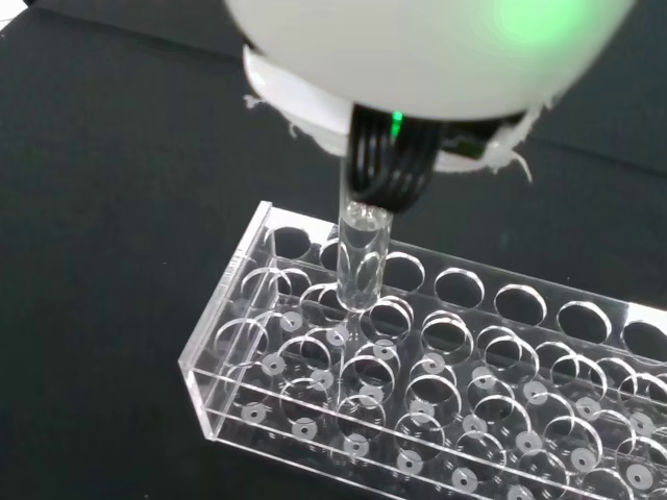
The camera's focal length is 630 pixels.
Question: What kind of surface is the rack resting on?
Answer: A dark, nearly black surface

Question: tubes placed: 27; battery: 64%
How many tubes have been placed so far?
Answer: 27 tubes

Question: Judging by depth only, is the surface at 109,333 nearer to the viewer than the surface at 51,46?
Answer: Yes.

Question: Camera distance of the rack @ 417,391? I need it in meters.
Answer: Approx. 0.288 m.

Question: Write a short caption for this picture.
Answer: A robot gripper holds a clear tube at a transparent test tube rack.

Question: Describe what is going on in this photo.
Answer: A white gripper with a black, ribbed fingertip is holding a clear tube at a transparent rack with rows of round holes. The rack sits on a dark surface, and a green light glows on the gripper.

